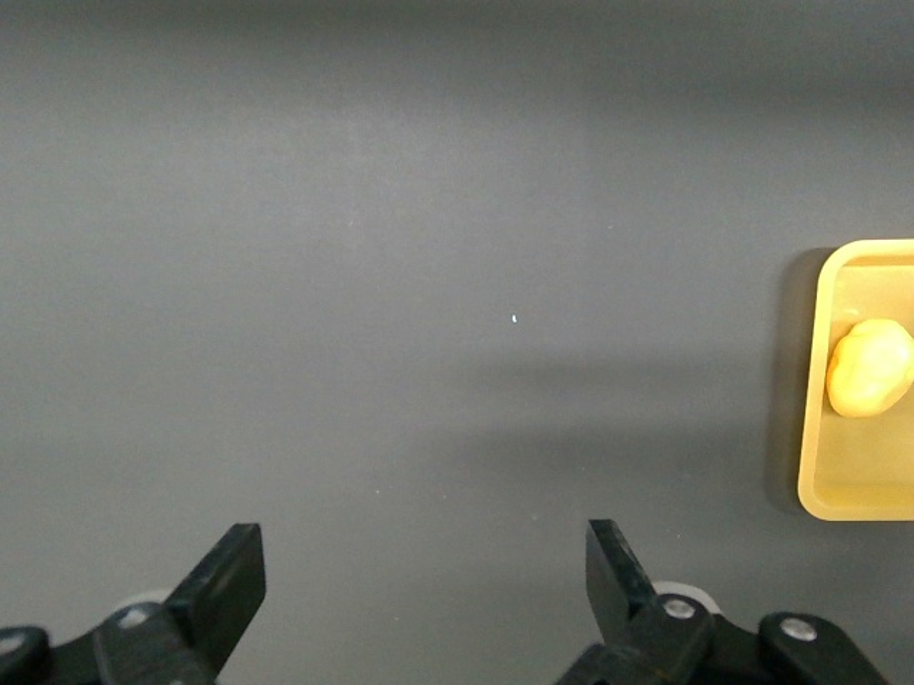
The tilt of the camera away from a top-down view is 10°.
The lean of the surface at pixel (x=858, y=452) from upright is 89°.
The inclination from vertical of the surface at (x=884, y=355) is 73°.
